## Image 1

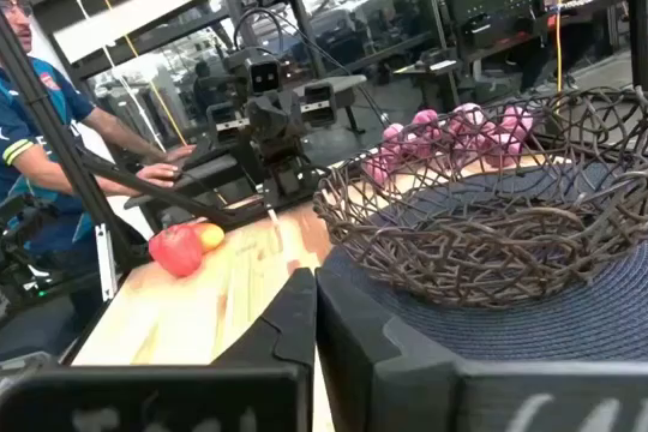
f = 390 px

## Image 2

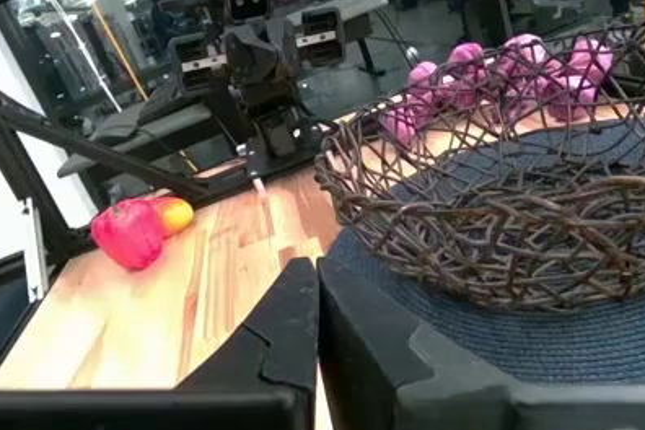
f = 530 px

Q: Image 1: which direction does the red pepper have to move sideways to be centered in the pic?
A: right
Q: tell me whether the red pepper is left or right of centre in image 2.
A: left
